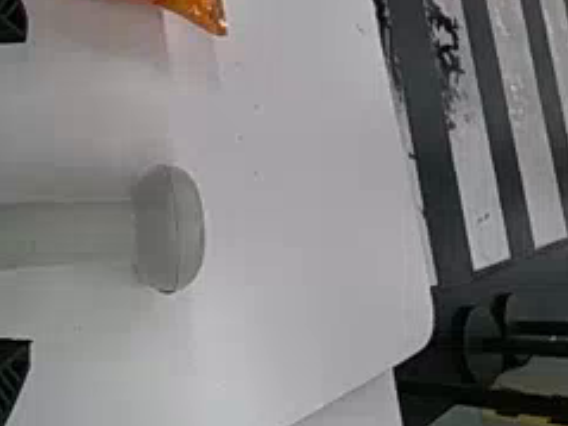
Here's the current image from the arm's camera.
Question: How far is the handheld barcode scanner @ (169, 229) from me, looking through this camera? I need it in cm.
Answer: 25.6

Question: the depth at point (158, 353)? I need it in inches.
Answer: 12.2

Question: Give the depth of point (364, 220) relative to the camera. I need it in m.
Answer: 0.484

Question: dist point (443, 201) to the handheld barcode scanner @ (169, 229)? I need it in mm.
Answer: 2087

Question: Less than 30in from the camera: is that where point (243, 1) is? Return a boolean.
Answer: True

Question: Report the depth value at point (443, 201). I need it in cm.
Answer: 222.0

